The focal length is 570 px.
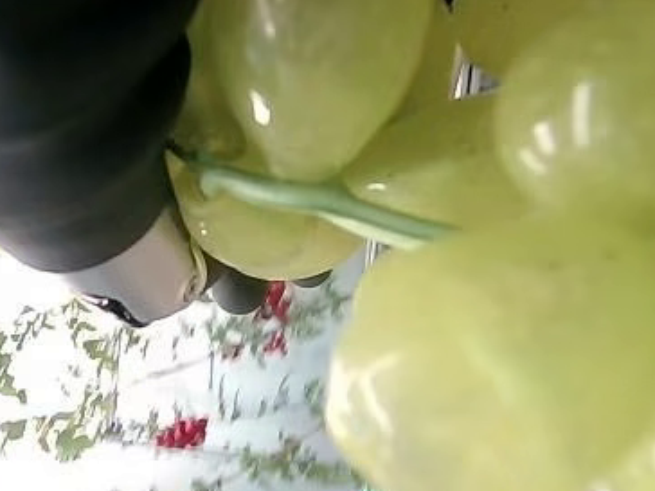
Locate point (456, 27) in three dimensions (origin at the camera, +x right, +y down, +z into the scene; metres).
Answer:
(0.019, -0.033, 0.091)

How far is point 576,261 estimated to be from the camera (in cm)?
6.1

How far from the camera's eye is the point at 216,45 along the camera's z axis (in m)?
0.08

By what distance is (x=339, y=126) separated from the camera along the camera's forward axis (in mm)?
78

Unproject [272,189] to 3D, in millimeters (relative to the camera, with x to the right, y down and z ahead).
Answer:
(-9, -9, 87)

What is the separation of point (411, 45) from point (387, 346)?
0.123ft

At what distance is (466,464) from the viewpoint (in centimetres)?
6.2

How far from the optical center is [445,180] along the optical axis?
0.08 metres

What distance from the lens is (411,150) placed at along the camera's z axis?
8.0 centimetres

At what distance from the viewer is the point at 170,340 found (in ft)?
3.08

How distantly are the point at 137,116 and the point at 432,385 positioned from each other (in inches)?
1.98

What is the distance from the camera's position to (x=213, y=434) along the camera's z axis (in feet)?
3.11

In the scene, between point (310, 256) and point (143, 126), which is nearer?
point (143, 126)

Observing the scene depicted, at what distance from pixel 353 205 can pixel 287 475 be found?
967mm

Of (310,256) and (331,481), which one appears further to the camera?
(331,481)

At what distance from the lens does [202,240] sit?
0.346 ft

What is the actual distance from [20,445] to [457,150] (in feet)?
3.49

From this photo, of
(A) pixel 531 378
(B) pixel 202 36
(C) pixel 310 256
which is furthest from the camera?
(C) pixel 310 256

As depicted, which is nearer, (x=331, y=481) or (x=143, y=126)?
(x=143, y=126)

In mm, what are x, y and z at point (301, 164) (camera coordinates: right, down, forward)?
(-4, -12, 83)

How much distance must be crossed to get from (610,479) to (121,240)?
0.252 feet

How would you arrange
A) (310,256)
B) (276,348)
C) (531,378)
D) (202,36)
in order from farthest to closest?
(276,348) → (310,256) → (202,36) → (531,378)
